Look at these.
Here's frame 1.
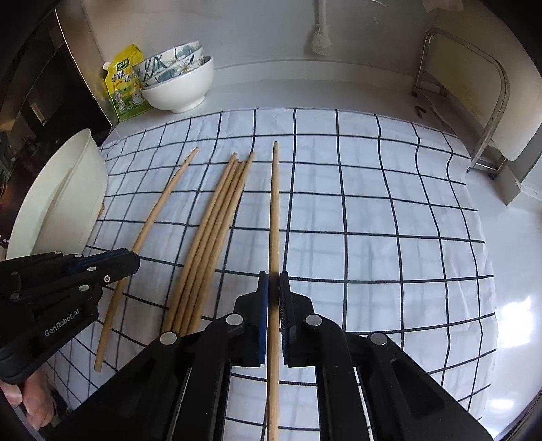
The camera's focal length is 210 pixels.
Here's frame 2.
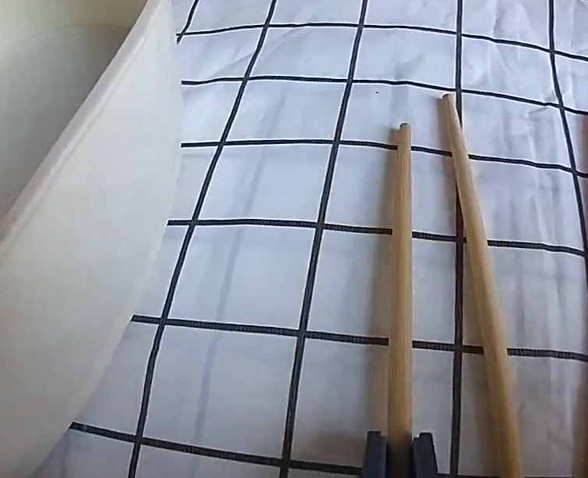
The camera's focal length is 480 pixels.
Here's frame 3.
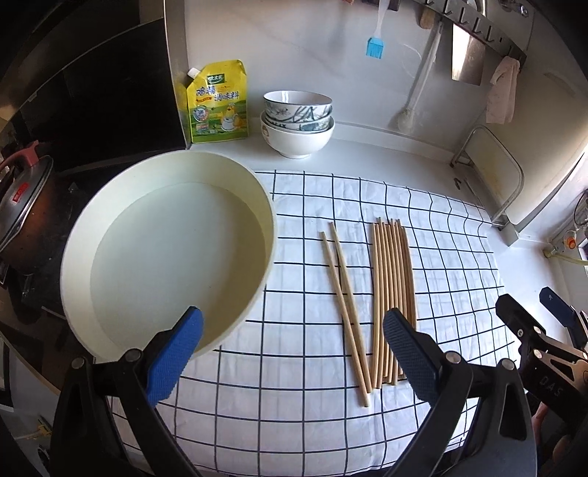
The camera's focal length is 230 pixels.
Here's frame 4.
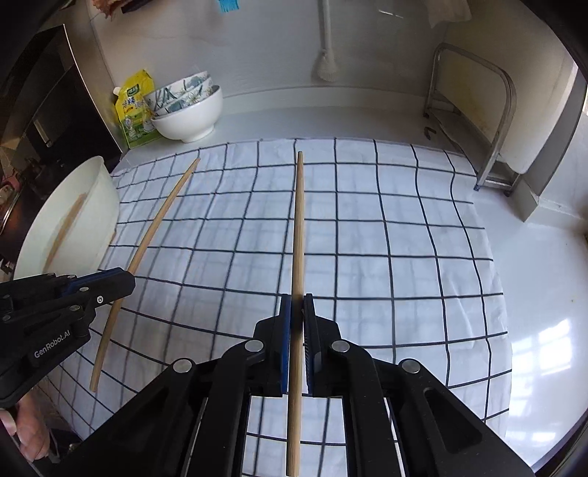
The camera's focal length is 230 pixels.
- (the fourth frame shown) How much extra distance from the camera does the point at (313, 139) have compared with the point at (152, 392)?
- 19.1 cm
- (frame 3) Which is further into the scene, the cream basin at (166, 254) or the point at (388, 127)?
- the point at (388, 127)
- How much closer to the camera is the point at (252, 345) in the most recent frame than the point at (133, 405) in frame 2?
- 6.1 cm
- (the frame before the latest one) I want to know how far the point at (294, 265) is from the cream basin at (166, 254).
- 16.5 cm
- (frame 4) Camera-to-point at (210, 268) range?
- 19.8 cm
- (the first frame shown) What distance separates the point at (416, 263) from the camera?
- 13.9 cm
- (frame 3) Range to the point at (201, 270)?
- 24.5 cm
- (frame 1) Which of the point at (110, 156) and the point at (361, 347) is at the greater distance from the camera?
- the point at (110, 156)
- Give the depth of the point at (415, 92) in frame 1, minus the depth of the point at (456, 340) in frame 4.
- 12.6 cm
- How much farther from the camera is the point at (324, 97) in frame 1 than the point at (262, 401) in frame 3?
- 7.5 cm
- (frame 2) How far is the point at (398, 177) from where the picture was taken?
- 16.7 cm
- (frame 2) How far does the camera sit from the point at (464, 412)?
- 12.0 cm
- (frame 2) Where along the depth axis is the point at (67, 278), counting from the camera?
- 9.7 cm
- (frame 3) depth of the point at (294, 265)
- 28.6 cm
